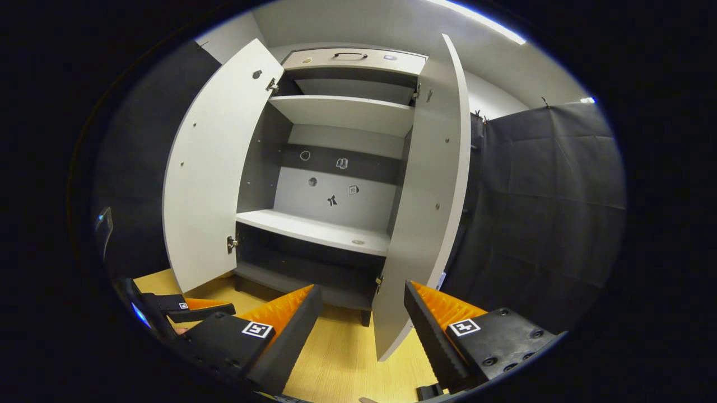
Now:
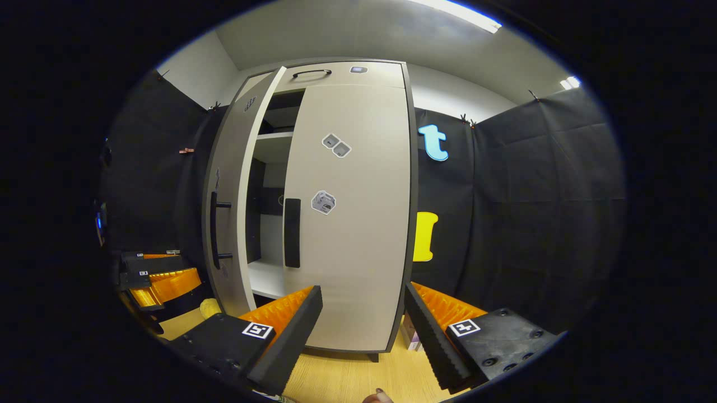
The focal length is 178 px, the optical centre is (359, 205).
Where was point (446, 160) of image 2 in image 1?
hidden
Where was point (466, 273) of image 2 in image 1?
[460, 258]
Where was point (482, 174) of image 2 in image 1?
[487, 166]
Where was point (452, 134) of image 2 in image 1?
hidden
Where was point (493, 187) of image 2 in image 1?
[496, 178]
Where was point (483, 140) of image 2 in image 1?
[492, 136]
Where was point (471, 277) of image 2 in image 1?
[464, 263]
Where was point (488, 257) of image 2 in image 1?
[483, 243]
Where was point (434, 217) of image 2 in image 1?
hidden
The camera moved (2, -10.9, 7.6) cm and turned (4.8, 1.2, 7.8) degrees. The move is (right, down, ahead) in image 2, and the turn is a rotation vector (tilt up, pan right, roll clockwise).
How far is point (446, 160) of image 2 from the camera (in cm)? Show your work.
Match in image 1: hidden, so can't triangulate
Depth by eye: about 96.9 cm
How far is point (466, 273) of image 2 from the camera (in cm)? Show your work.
Match in image 1: (460, 258)
Lens distortion: too large to triangulate
Depth by eye: about 91.2 cm
